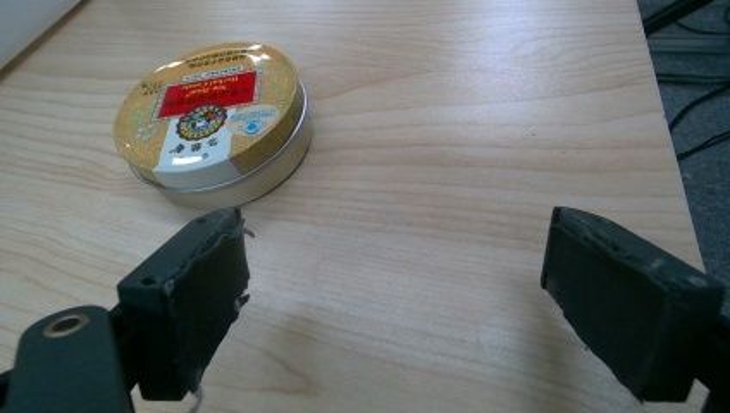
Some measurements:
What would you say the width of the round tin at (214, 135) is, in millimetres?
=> 63
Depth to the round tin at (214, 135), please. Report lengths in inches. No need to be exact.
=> 5
